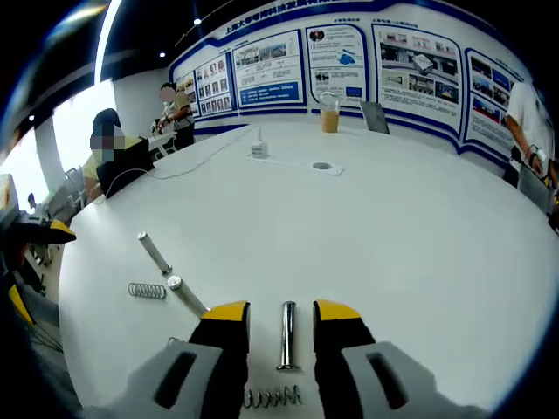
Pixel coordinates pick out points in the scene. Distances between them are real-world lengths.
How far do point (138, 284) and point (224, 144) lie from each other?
0.613 metres

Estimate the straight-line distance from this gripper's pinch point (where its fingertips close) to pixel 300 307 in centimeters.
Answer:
2.6

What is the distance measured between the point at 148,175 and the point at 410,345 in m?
0.740

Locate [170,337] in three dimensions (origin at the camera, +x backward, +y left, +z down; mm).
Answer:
(-112, 98, 106)

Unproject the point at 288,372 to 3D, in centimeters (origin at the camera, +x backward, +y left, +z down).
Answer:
(-9.6, -0.4, 11.2)

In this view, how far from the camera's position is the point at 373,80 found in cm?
132.7

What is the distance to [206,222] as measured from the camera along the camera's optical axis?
25.1cm

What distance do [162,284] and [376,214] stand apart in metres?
0.289

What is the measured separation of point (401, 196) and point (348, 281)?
20.5cm

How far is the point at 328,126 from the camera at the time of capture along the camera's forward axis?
26.03 inches

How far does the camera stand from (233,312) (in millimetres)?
85

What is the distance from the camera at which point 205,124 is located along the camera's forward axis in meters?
3.199

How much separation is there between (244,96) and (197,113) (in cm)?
148.1

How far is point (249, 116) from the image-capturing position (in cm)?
253.3

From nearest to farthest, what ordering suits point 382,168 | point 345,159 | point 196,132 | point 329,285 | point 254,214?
point 329,285 < point 254,214 < point 382,168 < point 345,159 < point 196,132

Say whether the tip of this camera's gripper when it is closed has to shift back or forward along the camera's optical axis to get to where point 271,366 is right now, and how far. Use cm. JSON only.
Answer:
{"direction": "back", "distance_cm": 2.4}

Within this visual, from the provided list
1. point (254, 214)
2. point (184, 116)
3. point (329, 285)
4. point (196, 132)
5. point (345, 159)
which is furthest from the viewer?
point (196, 132)

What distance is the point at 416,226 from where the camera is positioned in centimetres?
20.8

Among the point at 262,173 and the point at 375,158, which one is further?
the point at 375,158

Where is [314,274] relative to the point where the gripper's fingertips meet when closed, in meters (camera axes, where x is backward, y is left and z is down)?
(-0.044, -0.027, -0.005)

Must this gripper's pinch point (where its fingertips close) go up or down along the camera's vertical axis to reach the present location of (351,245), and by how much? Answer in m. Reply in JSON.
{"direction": "up", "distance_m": 0.028}

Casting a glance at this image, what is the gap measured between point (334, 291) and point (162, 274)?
0.624ft

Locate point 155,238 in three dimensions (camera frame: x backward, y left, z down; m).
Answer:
(-0.227, 0.192, 0.035)

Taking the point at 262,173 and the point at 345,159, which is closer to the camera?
the point at 262,173

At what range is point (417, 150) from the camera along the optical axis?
1.728 ft

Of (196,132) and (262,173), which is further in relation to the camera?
(196,132)

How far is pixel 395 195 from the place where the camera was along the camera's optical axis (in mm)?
273
